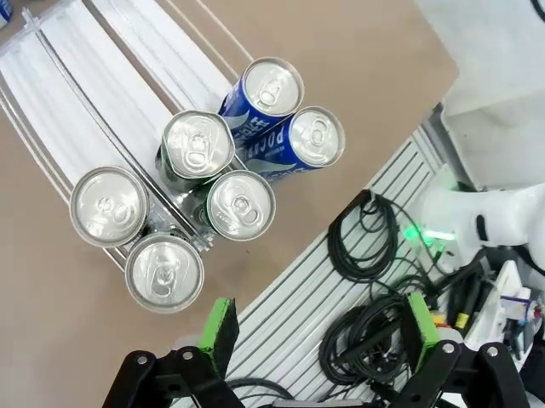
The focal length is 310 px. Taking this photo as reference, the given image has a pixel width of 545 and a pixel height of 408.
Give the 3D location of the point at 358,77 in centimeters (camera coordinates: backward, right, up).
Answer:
(-42.7, 12.6, 21.5)

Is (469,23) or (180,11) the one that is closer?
(180,11)

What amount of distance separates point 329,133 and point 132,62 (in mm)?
251

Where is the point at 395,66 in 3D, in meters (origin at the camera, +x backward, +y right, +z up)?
(-0.457, 0.204, 0.259)

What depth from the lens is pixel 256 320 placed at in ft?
1.727

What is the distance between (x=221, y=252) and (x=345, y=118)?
253mm

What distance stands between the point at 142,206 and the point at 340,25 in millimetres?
419

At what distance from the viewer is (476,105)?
1.354 m

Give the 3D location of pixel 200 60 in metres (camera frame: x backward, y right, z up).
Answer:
(-0.336, -0.093, 0.193)

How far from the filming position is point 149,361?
0.308ft

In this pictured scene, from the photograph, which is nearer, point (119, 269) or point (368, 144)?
point (119, 269)

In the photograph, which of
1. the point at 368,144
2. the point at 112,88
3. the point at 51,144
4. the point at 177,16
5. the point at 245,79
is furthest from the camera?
the point at 368,144

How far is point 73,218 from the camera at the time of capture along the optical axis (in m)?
0.172

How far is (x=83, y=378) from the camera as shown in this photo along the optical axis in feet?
0.959

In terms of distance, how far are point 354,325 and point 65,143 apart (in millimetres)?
578

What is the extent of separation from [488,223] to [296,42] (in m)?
0.475

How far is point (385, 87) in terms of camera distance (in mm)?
446

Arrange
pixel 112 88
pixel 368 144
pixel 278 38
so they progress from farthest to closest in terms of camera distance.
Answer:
pixel 368 144 > pixel 278 38 > pixel 112 88

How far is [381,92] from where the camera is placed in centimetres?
44.4

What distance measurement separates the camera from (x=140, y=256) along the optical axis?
0.188 metres

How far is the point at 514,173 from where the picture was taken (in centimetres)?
140.4

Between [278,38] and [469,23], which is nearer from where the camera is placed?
[278,38]

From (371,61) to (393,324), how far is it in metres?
0.511
